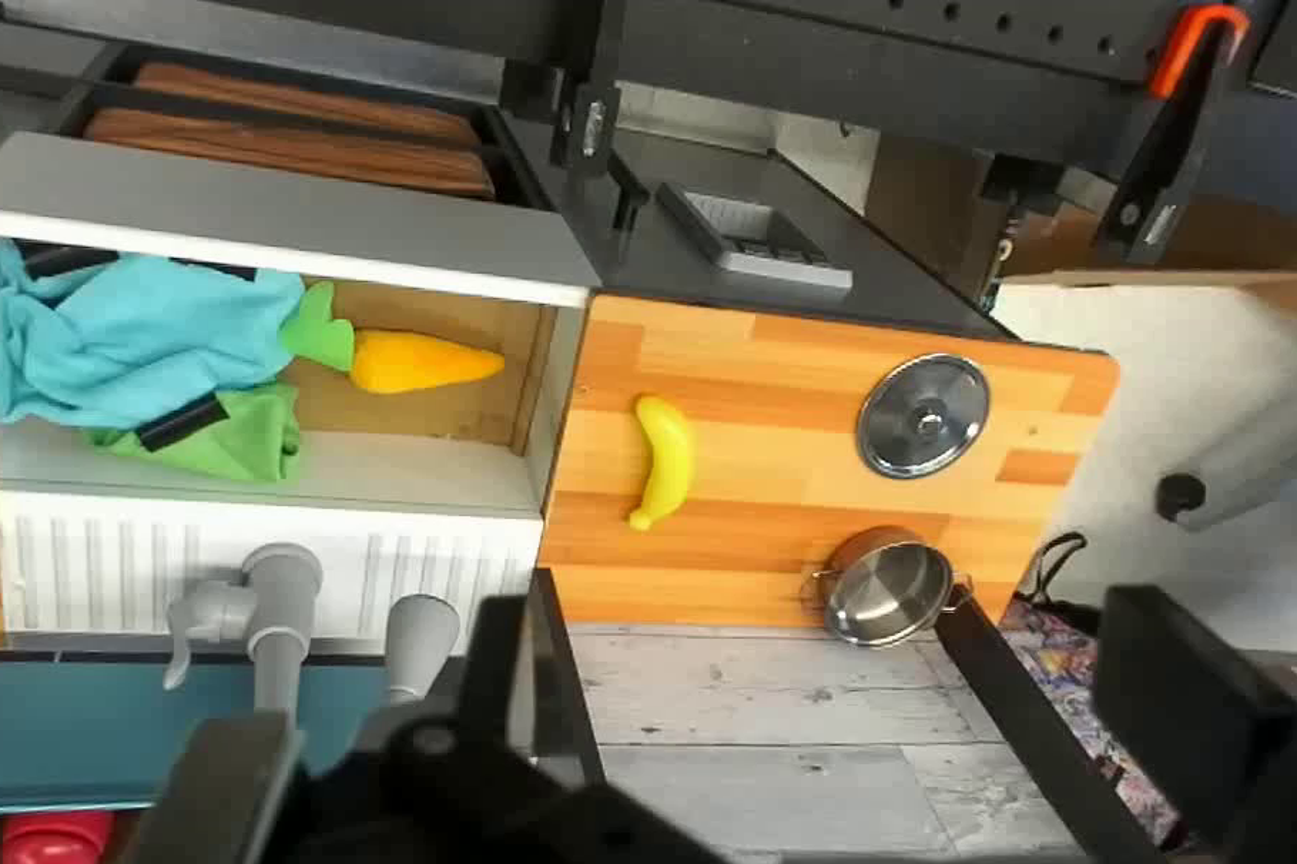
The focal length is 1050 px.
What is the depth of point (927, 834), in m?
0.649
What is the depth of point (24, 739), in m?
0.584
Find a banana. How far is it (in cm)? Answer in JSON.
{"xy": [663, 422], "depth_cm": 65.4}
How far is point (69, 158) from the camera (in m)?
0.633
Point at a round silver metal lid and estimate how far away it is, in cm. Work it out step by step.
Location: (922, 415)
Edges: (868, 464), (977, 369)
Span in pixels = sqrt((977 - 868)**2 + (464 - 369)**2) = 145 px
Actual span ~ 9.5 cm
Distance from the camera = focal length * actual span / span in pixels = 1050 * 9.5 / 145 = 68.8 cm
